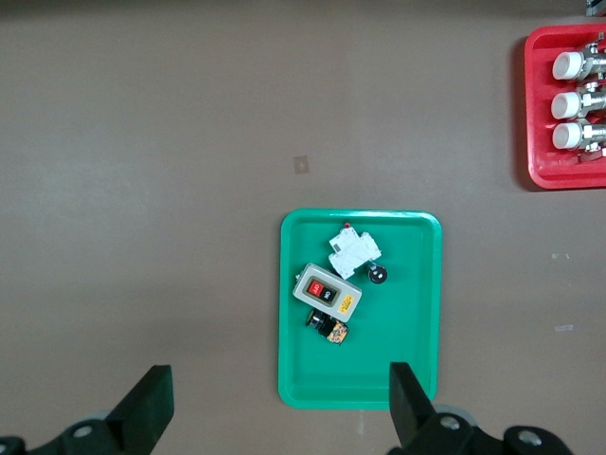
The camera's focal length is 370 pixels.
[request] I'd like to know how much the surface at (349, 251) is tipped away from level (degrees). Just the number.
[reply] 2
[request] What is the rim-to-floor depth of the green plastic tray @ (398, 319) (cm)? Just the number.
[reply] 2.5
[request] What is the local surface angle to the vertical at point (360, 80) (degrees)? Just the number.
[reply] 90
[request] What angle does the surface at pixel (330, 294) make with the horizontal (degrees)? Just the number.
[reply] 5
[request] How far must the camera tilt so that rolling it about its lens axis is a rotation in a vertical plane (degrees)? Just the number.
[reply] 88
